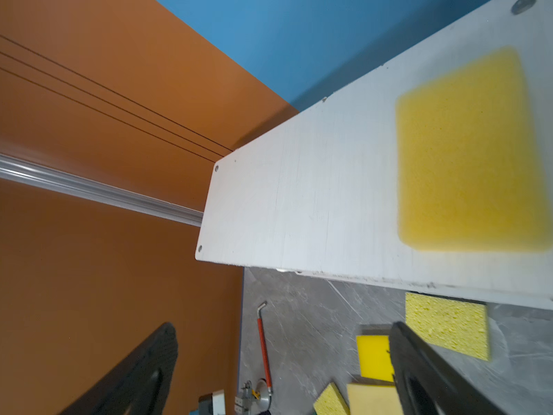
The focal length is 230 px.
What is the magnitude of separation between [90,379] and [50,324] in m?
0.168

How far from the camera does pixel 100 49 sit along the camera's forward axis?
38.2 centimetres

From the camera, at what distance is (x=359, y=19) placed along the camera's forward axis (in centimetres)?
33.8

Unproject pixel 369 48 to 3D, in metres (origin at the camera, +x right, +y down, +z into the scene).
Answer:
(0.156, -0.245, 0.376)

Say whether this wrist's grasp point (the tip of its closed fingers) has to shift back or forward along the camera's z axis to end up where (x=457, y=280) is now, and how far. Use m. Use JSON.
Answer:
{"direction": "forward", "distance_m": 0.049}

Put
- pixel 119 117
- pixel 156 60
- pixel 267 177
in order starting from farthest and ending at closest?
pixel 119 117 > pixel 156 60 > pixel 267 177

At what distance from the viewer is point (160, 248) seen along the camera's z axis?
0.831 meters

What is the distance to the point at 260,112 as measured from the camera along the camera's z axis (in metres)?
0.495

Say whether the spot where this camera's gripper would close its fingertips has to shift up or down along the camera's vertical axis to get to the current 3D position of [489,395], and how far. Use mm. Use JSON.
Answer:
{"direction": "down", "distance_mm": 222}

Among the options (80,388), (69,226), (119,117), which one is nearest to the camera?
(119,117)

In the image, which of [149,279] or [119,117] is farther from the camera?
[149,279]

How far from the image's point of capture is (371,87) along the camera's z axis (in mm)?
238

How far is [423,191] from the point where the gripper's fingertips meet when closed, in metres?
0.126

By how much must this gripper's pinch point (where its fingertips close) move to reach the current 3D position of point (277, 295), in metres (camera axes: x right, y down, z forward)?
(0.001, 0.222, 0.684)

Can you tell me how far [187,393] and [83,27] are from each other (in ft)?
2.939

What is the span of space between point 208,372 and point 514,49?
98.7 centimetres

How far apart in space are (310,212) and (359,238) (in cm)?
6.8

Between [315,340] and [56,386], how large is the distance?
647 mm

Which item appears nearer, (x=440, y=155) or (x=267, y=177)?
(x=440, y=155)

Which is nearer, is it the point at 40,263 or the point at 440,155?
the point at 440,155

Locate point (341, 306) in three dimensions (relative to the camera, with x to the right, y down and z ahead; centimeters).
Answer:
(16.6, 23.3, 58.7)

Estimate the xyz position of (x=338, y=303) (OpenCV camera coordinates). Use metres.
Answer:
(0.161, 0.229, 0.595)

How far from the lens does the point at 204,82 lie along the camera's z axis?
432 mm

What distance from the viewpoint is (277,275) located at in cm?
80.5

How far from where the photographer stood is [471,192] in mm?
139

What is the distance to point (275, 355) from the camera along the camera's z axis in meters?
0.717

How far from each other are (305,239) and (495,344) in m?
0.375
